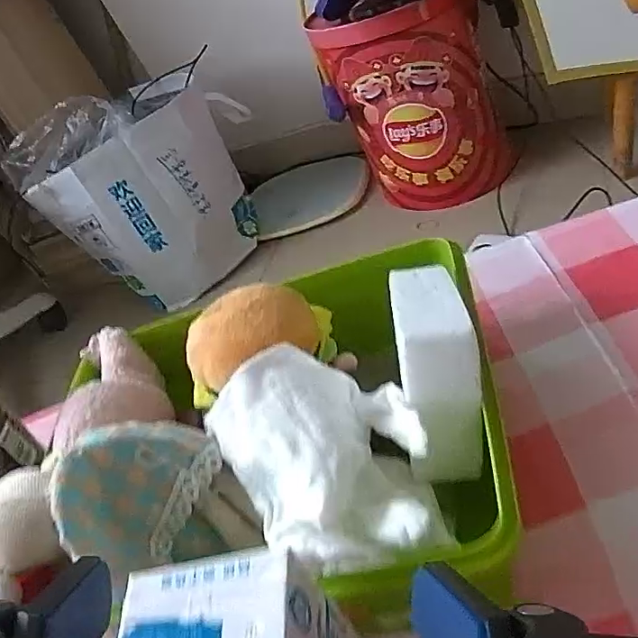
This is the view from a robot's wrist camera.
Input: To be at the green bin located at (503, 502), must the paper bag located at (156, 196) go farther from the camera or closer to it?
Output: closer
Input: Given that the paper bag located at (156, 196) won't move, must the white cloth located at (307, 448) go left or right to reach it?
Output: left
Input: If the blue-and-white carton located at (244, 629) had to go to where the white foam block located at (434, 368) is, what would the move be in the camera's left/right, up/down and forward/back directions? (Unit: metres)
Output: 0.073 m to the right, 0.084 m up, 0.057 m forward
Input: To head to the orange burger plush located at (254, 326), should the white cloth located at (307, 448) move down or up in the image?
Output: up
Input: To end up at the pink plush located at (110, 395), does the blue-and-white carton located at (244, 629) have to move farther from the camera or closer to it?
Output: farther
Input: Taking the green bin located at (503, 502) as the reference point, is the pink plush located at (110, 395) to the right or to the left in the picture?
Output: left
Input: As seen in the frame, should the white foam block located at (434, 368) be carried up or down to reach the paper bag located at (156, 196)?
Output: up
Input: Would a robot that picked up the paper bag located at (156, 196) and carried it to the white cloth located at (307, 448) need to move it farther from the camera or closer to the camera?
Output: closer
